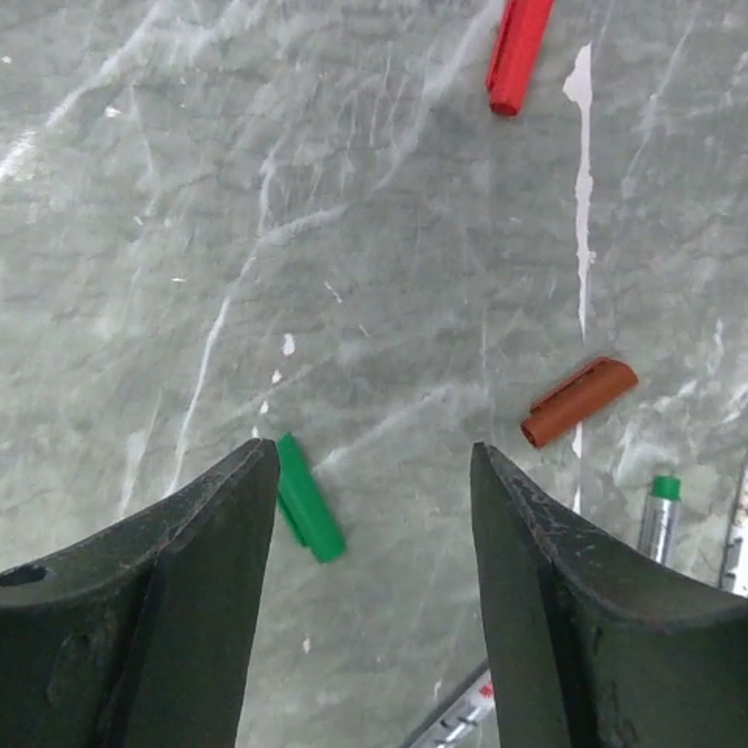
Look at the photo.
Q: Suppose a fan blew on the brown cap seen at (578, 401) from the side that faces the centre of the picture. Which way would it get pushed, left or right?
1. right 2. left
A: 1. right
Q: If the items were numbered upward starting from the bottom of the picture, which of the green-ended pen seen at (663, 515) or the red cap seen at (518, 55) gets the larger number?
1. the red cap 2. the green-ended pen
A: 1. the red cap
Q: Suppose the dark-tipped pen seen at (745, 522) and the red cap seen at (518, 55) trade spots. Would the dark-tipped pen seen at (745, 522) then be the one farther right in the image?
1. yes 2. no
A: 2. no
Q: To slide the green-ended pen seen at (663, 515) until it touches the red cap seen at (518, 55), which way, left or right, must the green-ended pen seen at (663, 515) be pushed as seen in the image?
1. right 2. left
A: 2. left
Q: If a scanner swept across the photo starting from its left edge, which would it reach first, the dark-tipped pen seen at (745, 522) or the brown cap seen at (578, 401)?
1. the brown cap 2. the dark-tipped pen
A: 1. the brown cap
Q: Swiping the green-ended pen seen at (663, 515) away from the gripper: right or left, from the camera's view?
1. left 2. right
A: 2. right
